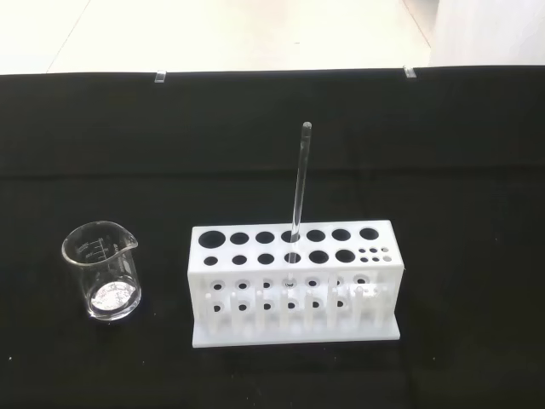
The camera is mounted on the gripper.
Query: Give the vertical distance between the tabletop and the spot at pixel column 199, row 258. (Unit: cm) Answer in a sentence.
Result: Its height is 8.9 centimeters.
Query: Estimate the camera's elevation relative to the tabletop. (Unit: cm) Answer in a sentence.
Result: It's 50.0 centimeters up.
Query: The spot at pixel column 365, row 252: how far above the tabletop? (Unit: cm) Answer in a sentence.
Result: It's 9.0 centimeters up.
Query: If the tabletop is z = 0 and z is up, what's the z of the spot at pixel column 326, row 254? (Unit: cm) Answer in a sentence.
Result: It's 8.5 centimeters up.
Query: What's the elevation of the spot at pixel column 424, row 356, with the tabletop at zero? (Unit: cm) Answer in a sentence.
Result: It's 0.0 centimeters up.
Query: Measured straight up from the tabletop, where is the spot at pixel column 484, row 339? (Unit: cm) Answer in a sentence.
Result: Its height is 0.0 centimeters.
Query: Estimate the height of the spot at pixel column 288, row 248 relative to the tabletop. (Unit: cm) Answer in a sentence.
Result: It's 8.9 centimeters up.
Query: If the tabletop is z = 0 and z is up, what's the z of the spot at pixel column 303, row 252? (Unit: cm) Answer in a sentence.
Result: Its height is 9.0 centimeters.
